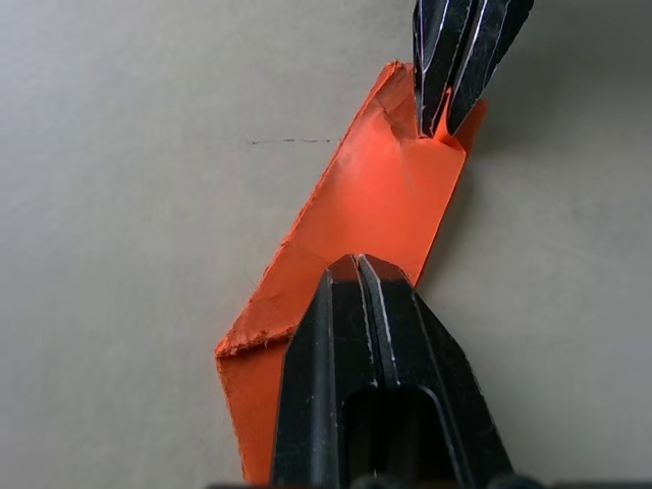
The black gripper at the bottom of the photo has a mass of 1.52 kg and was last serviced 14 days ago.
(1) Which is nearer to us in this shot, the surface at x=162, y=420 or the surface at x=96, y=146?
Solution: the surface at x=162, y=420
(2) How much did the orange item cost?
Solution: I can't tell its price from the photo.
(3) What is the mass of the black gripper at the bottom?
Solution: The black gripper at the bottom has a mass of 1.52 kg.
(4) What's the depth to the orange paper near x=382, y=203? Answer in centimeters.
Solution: about 11.4 cm
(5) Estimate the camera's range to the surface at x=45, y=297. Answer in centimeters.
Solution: about 10.0 cm
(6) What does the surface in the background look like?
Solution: It is a plain, flat grey surface with a thin dark mark on it.
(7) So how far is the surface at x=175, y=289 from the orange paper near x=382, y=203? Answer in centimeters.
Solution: about 6.0 cm
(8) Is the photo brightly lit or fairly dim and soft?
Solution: The lighting is fairly dim and soft, with only faint shadows.
